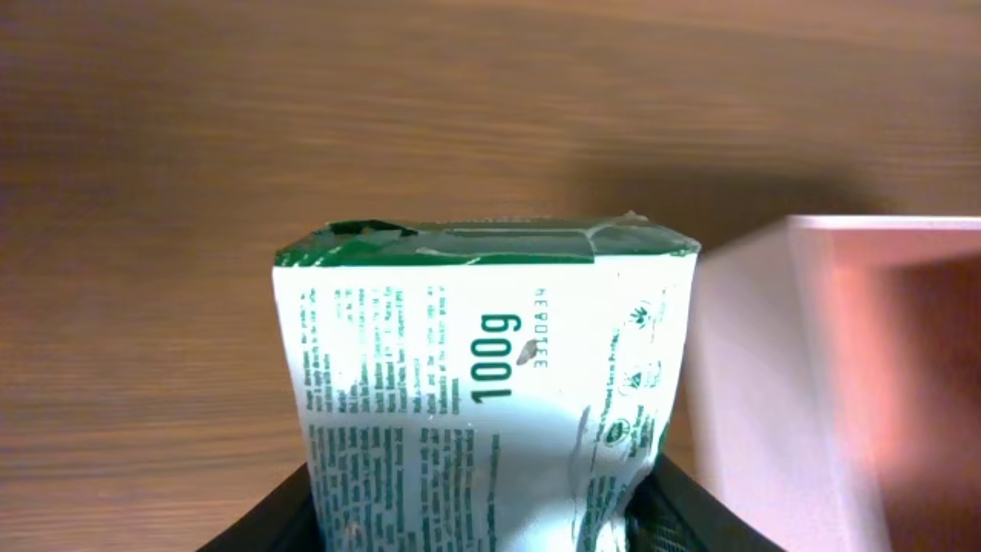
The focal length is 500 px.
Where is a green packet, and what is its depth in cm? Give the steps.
Position in the image: (485, 331)
Edge pixels: (294, 385), (676, 381)
Size in the image = √((676 - 294)² + (385 - 381)²) = 382 px
Physical size ≈ 5.1 cm
Depth = focal length · physical size / size in the image = 500 · 5.1 / 382 = 6.7 cm
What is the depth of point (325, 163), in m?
0.269
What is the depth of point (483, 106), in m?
0.292
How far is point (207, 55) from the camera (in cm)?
27.2
